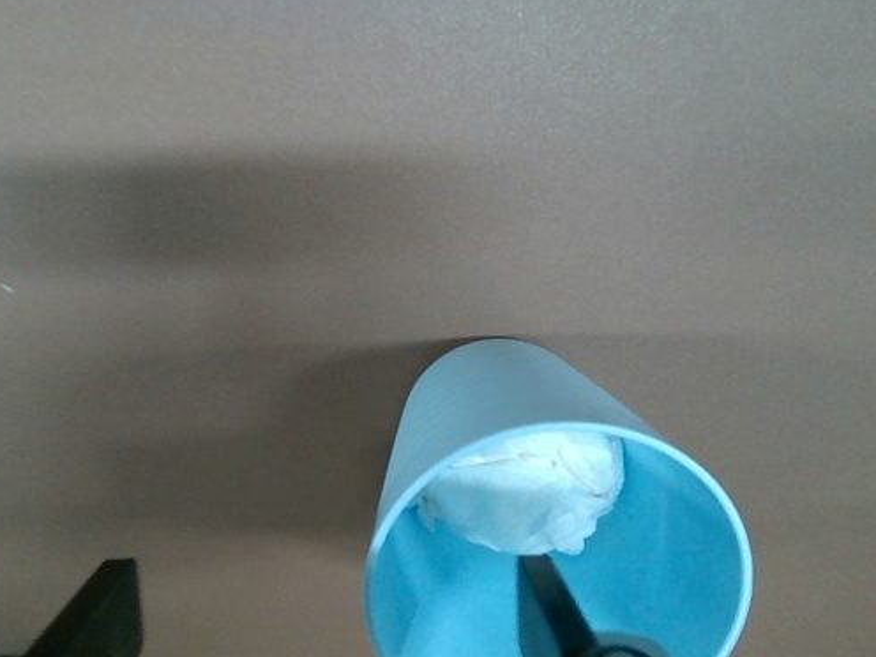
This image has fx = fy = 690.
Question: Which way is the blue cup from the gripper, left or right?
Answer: Right, that's it.

